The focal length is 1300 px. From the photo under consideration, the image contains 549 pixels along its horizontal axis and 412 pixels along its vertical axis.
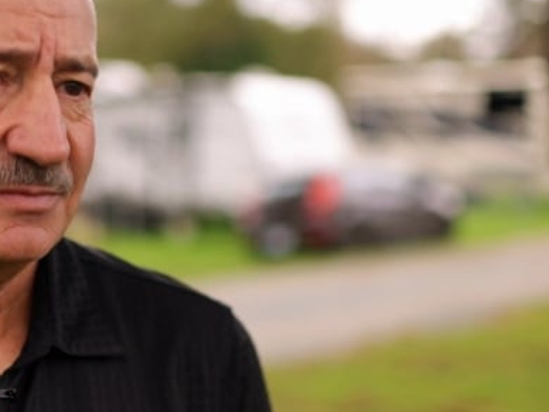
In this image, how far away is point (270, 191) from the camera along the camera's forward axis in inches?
760

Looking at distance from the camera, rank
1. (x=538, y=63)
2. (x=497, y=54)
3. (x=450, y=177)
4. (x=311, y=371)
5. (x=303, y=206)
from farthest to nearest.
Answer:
(x=497, y=54)
(x=538, y=63)
(x=450, y=177)
(x=303, y=206)
(x=311, y=371)

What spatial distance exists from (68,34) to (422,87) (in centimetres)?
3211

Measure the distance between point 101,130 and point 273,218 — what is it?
5.78m

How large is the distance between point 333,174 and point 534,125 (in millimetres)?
13678

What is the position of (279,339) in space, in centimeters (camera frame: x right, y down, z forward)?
(4, 120, 1175)

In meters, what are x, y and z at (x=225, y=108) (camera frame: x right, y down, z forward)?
(-0.84, -1.68, 22.28)

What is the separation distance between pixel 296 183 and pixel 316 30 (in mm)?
12385

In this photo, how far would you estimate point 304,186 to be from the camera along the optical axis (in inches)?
757

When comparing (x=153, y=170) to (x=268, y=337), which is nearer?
(x=268, y=337)

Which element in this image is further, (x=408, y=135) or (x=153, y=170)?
(x=408, y=135)

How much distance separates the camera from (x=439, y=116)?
107ft

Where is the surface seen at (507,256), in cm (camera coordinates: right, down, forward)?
(342, 75, 1946)

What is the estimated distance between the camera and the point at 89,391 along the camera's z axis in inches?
63.4

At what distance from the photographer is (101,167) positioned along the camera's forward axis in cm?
2317

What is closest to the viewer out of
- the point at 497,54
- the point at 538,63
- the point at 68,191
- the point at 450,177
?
the point at 68,191

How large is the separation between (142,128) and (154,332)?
21687 mm

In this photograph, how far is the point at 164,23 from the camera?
29.9 metres

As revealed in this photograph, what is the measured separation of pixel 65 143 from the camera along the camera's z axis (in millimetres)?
1527

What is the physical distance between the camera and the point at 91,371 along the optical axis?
64.1 inches

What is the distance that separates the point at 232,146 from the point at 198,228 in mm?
1693

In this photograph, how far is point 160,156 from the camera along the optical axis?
22930 mm

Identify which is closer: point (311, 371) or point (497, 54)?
point (311, 371)
